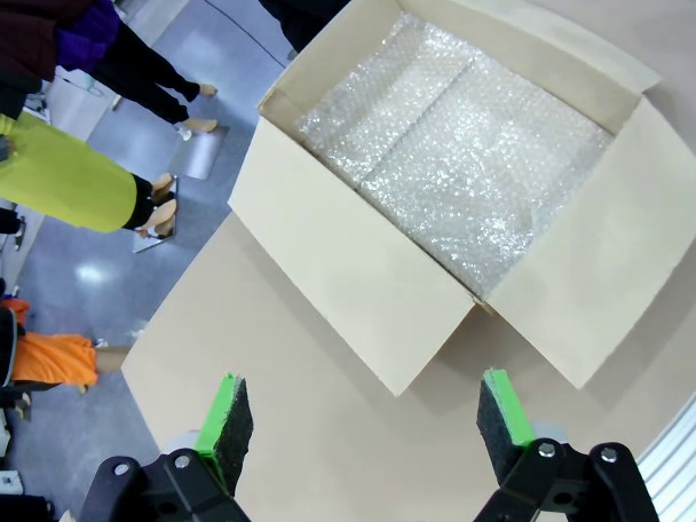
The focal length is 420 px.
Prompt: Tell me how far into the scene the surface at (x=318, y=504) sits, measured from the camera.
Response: 17.6 in

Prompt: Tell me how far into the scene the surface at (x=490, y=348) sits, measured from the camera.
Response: 16.0 in

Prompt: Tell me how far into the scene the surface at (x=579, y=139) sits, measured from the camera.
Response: 15.7 in

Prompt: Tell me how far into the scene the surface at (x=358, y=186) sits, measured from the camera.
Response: 19.8 in

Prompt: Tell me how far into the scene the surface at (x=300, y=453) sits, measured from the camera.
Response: 18.6 in

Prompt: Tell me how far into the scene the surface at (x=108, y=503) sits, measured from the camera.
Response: 2.9 in

